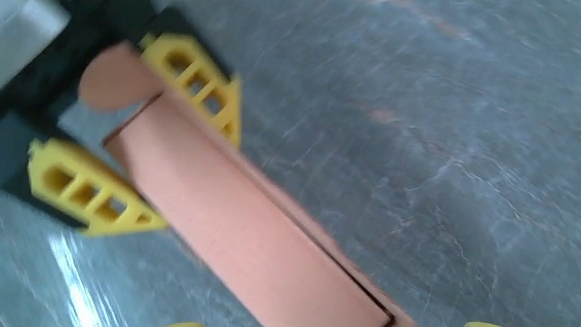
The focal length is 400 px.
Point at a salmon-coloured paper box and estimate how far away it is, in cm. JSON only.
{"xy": [272, 255], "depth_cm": 16.6}
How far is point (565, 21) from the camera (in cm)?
33.9
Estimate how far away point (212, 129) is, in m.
0.18
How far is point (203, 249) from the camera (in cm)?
17.0
